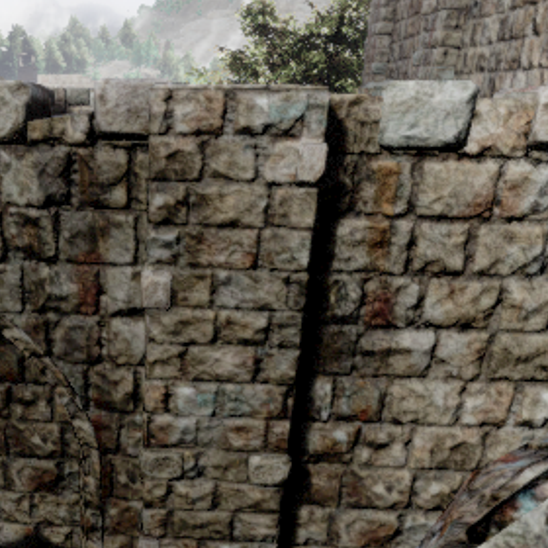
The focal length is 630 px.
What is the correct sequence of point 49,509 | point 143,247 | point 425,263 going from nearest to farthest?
point 143,247 < point 425,263 < point 49,509

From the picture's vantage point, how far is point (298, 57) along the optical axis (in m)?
27.2

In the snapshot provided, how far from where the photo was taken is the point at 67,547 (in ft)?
20.5

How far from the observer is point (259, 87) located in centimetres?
477

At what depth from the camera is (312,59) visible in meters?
25.8

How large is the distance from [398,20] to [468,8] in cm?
469

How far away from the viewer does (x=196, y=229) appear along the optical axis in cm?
495

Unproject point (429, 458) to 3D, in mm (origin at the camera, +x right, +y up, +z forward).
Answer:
(1430, -1785, 6173)

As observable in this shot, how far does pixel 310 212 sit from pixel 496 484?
12.6 ft

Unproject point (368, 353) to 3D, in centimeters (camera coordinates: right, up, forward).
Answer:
(80, -73, 580)

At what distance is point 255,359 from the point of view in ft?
17.4

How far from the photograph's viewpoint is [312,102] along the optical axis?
4.83 meters

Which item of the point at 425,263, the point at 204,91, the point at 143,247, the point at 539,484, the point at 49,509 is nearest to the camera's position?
the point at 539,484

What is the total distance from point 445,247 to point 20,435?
4321 millimetres

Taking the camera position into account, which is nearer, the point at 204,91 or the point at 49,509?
the point at 204,91

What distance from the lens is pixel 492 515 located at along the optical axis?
120cm

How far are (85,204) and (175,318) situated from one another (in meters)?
1.21

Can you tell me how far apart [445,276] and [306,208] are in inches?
57.7

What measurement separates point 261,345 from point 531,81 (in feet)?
26.4

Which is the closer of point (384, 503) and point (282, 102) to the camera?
point (282, 102)

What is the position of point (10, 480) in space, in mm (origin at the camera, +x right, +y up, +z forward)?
(-2745, -2155, 5969)

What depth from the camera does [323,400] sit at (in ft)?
19.2
